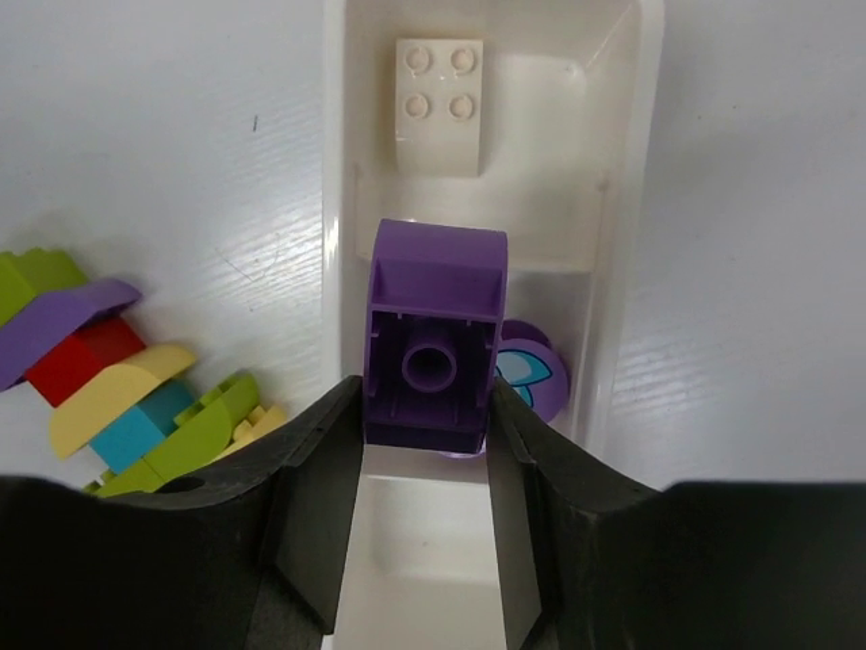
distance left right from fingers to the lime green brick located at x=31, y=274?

left 0.165 meters

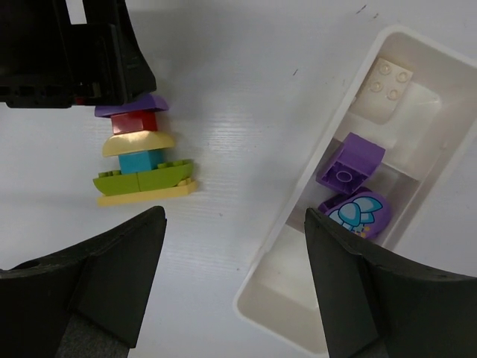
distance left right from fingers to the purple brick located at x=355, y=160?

right 0.093 meters

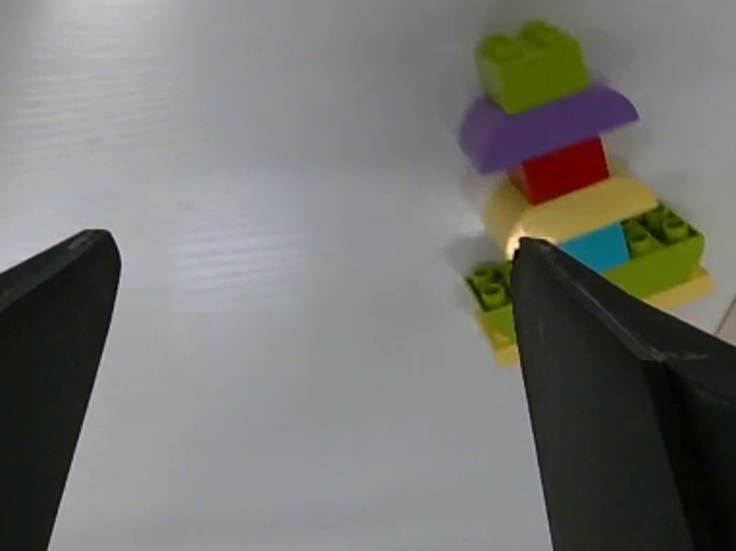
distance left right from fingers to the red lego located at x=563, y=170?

right 0.092 meters

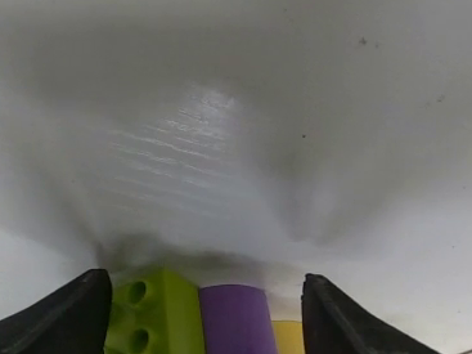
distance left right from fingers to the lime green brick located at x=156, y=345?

left 0.012 meters

